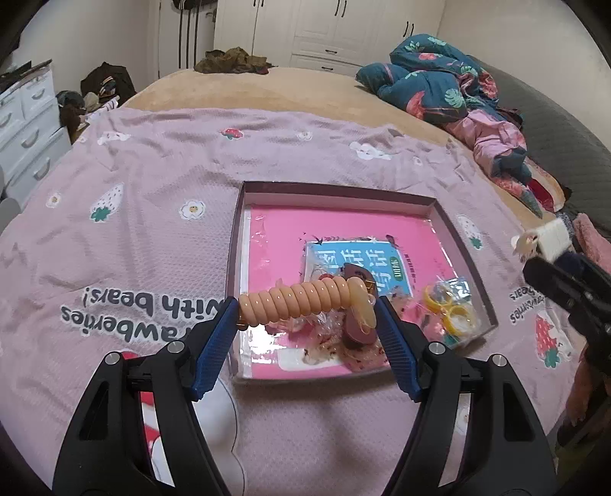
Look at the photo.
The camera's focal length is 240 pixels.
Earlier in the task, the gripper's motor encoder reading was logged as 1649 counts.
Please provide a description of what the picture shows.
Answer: A black two-fingered gripper with blue pads holds a coiled peach-coloured item above a shallow box of small accessories on a bed, with another gripper partly visible at the right and white cabinets in the background.
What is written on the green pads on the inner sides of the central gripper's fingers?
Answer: The pads on the inner sides of the central gripper's fingers are blue rather than green, and no writing is visible on them.
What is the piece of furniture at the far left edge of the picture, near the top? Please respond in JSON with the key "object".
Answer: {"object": "white chest of drawers"}
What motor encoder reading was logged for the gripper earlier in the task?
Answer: The logged motor encoder reading was 1649 counts.
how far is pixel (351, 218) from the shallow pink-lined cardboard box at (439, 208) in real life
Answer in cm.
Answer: 15.5
